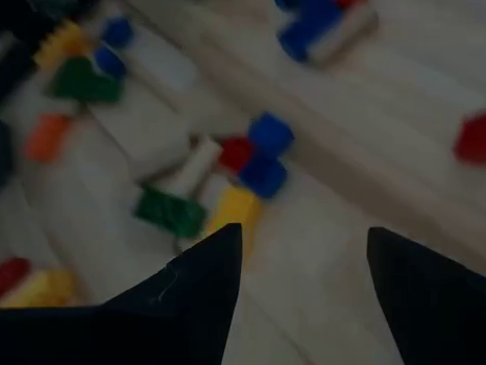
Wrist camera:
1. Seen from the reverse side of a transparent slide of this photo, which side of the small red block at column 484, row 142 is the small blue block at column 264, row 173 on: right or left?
right
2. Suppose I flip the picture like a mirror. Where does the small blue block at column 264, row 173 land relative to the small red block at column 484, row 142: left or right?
right
